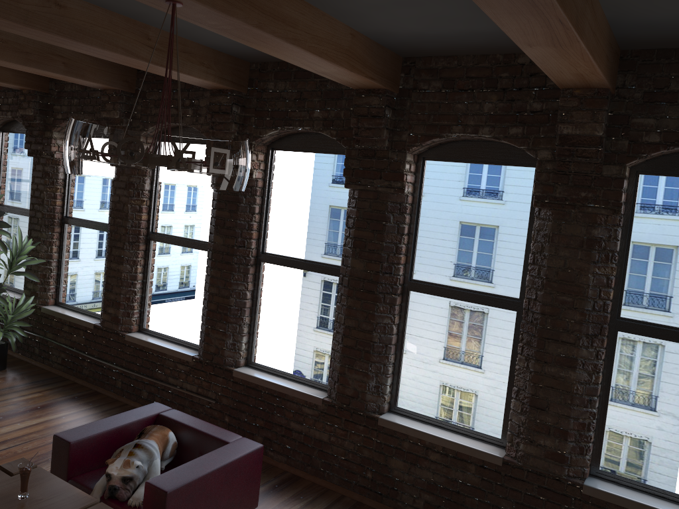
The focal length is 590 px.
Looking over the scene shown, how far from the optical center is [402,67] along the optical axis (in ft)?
14.2

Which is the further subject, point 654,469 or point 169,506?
point 654,469

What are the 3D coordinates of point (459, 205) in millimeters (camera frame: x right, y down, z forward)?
(889, -160, 4341)

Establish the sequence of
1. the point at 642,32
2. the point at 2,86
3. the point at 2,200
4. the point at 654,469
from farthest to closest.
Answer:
the point at 2,200 > the point at 2,86 > the point at 654,469 > the point at 642,32

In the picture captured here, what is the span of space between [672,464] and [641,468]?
0.59 ft

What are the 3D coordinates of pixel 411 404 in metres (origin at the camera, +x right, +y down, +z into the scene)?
(0.55, 1.36, 4.52)

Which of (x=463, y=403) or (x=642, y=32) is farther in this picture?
(x=463, y=403)

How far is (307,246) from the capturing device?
506 centimetres

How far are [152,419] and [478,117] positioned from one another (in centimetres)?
318

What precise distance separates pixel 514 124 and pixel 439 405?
6.93ft

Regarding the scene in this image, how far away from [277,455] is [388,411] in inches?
43.6

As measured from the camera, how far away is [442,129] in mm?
4161

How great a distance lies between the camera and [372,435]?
4.49m

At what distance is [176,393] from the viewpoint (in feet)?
18.4

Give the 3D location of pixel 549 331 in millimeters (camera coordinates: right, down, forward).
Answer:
(1364, 674, 3817)

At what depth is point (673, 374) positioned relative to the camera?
360cm

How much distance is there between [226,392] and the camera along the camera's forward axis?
17.3ft

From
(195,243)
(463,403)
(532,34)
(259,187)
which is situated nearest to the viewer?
(532,34)

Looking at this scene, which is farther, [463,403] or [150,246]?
[150,246]

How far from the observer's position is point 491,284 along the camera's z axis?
4218mm

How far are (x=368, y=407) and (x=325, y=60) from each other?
261cm

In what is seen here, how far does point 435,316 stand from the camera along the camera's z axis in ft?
14.5

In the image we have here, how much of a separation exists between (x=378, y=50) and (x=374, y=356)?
7.40ft
